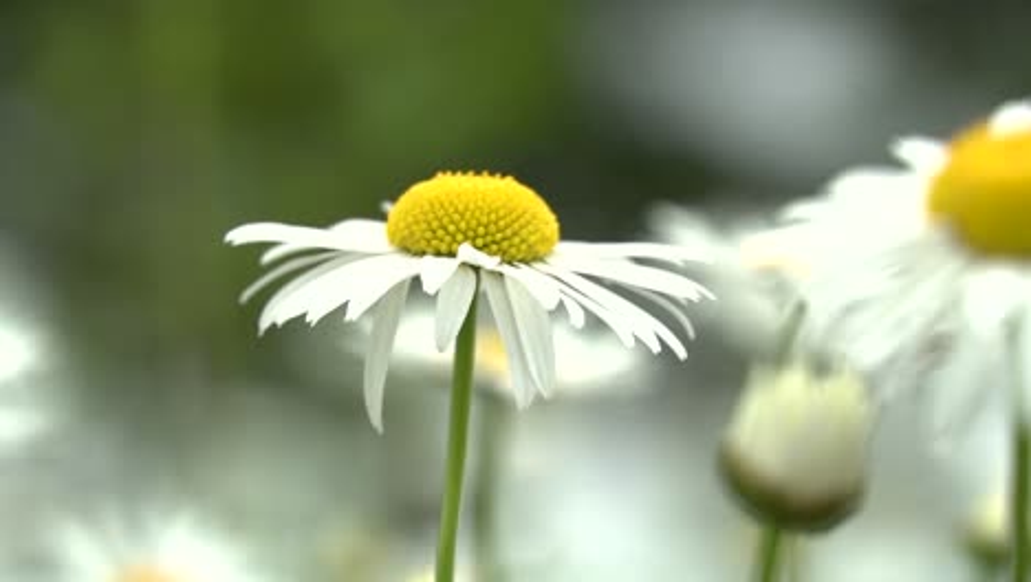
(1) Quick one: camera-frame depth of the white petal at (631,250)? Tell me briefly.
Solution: The depth of the white petal at (631,250) is 0.331 m.
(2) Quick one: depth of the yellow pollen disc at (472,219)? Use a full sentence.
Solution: The depth of the yellow pollen disc at (472,219) is 0.332 m.
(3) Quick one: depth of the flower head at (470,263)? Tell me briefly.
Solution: The depth of the flower head at (470,263) is 0.320 m.
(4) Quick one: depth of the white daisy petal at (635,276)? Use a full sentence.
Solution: The depth of the white daisy petal at (635,276) is 0.325 m.
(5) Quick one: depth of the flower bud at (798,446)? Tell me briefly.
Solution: The depth of the flower bud at (798,446) is 0.345 m.
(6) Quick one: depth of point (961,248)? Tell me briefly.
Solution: The depth of point (961,248) is 0.349 m.
